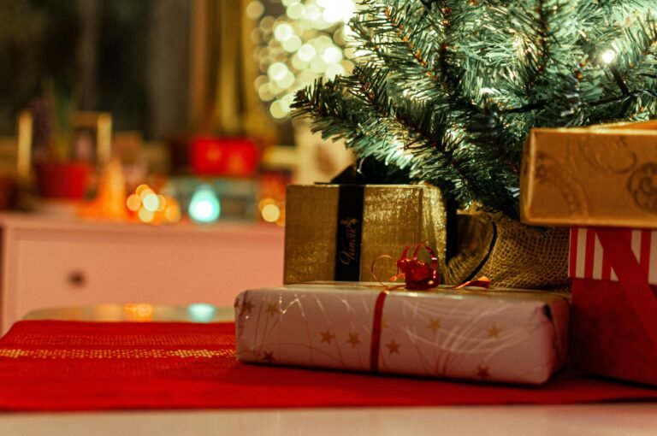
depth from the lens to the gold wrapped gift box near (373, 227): 43.3 in
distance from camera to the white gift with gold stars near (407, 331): 36.7 in
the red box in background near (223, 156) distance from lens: 121.9 in
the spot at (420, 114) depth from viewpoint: 41.4 in
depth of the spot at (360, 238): 43.4 in
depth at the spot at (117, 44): 123.5 in
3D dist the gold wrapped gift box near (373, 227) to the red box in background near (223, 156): 79.7 in
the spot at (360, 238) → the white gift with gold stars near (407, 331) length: 7.3 in
